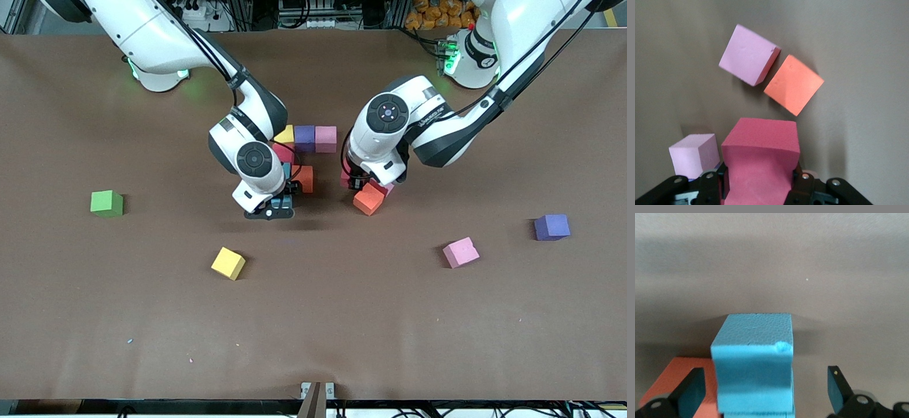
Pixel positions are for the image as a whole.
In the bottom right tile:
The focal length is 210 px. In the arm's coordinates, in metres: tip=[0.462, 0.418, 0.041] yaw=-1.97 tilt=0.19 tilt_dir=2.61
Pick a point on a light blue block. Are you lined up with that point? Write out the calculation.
Light blue block: pixel (752, 362)
Spot straight below the gripper: (766, 369)
Offset right in the image ≈ -0.008 m
Offset up in the image ≈ 0.021 m
Image right, in the arm's axes = (cos(yaw), sin(yaw)) = (cos(-1.97), sin(-1.97)) = (-0.389, -0.921)
Image up, in the arm's axes = (-sin(yaw), cos(yaw)) = (0.921, -0.389)
Move = offset right * image right + offset up * image up = -0.008 * (-0.389, -0.921) + 0.021 * (0.921, -0.389) = (0.022, -0.001) m
Target = tip + move = (0.462, 0.418) + (0.022, -0.001) = (0.484, 0.417) m
Length of the move = sqrt(0.022^2 + (-0.001)^2) = 0.022 m
Lined up (within 0.02 m)? 0.022 >= 0.02, so no
